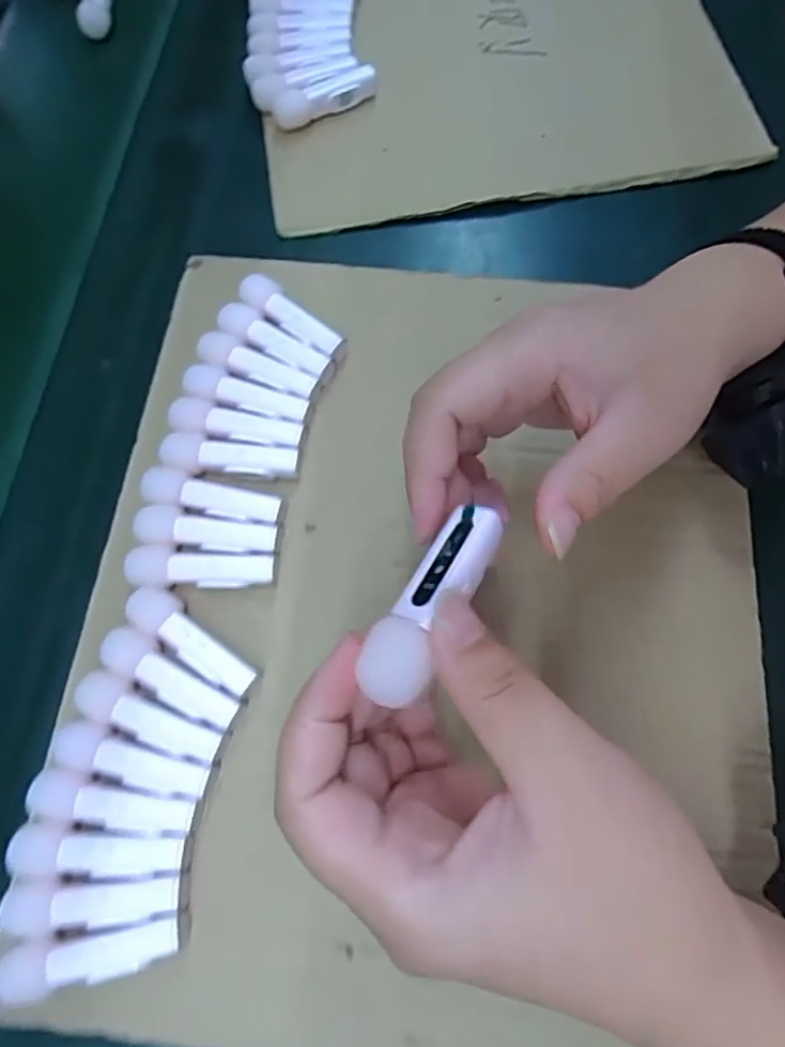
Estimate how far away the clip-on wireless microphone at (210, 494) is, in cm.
30.4
